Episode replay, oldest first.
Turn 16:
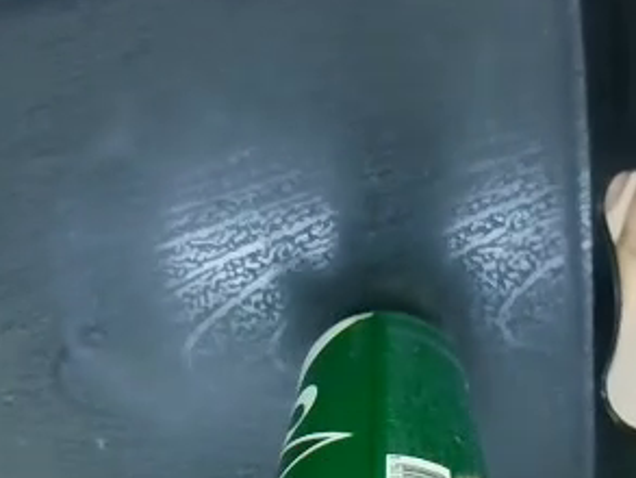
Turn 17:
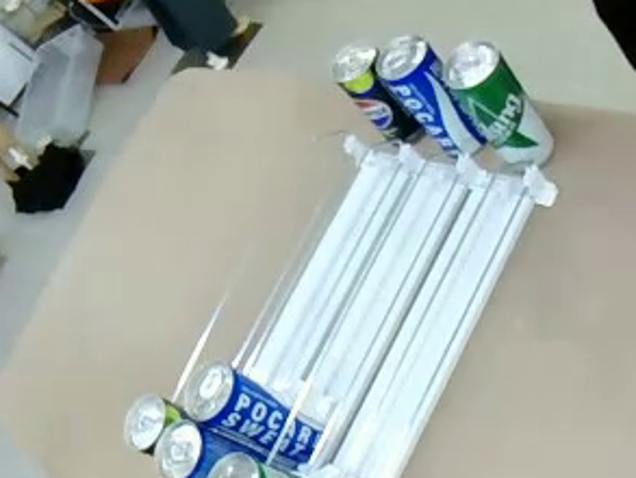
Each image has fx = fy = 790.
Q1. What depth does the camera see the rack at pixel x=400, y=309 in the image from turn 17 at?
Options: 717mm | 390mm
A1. 717mm

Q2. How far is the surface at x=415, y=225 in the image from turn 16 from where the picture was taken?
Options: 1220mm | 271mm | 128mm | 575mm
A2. 271mm

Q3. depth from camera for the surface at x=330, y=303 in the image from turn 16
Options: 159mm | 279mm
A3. 279mm

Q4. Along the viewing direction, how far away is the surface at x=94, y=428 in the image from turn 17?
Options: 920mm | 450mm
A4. 920mm

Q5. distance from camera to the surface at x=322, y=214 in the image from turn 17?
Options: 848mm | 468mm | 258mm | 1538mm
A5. 848mm

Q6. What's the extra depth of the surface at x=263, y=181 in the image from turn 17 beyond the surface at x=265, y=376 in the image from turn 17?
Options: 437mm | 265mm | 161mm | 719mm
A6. 161mm

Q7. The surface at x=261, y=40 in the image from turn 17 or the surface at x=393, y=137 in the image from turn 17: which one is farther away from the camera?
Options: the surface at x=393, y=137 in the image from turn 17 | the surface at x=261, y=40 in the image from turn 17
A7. the surface at x=261, y=40 in the image from turn 17

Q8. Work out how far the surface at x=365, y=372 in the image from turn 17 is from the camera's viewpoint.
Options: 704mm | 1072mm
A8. 704mm

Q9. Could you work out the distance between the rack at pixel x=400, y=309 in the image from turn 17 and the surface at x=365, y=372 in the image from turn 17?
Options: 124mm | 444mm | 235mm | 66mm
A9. 66mm

